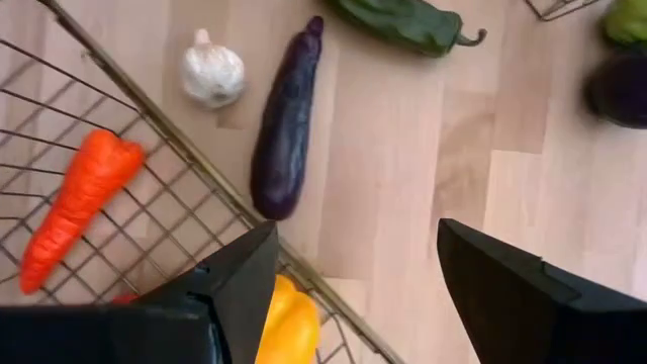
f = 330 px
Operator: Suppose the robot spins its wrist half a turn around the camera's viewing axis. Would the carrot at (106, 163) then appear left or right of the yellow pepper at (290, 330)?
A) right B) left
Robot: A
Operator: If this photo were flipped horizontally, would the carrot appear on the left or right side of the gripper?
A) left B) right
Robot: B
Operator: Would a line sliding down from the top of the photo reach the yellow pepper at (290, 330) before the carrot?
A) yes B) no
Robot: B
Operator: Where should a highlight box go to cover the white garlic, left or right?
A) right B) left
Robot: B
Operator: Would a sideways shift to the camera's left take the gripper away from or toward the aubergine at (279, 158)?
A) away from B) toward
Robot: B
